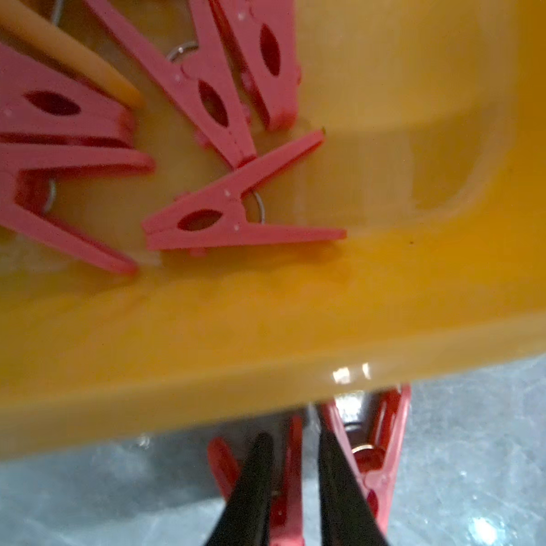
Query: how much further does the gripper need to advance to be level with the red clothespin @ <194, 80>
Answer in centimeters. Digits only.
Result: 3.0
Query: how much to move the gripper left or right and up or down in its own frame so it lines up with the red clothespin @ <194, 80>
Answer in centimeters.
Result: 2.8 to the left, then 9.4 up
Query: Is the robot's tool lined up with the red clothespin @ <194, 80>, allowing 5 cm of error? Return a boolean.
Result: false
